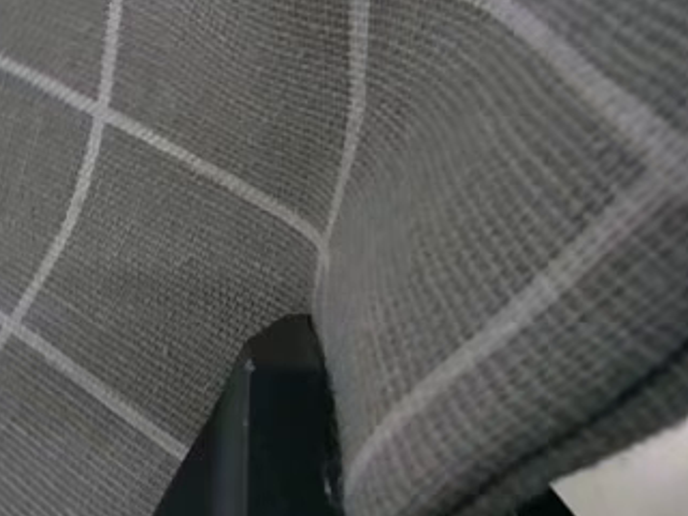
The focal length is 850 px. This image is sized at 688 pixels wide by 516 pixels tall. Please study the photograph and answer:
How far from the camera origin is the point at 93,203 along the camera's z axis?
0.10 meters

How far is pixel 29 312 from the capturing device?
0.10m

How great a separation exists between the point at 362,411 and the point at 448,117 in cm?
2.3

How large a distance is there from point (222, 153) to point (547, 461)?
0.05 meters

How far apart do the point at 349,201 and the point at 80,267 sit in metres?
0.04

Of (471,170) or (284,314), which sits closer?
(471,170)

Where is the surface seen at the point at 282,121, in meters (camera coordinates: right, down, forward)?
(-0.007, -0.014, 0.088)

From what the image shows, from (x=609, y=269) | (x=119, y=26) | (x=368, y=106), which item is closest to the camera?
(x=609, y=269)

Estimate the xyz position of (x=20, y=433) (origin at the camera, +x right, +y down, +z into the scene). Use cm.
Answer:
(-3.9, 2.1, 10.0)

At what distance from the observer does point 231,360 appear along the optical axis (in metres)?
0.09

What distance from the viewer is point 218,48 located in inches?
3.59

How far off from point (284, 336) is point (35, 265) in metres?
0.04

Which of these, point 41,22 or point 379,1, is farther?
point 41,22

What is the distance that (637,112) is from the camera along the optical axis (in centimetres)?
5.7

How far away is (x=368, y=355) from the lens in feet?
0.21

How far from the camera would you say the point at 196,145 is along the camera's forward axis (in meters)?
0.10

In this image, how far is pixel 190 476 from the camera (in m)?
0.06

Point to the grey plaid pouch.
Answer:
(448, 160)
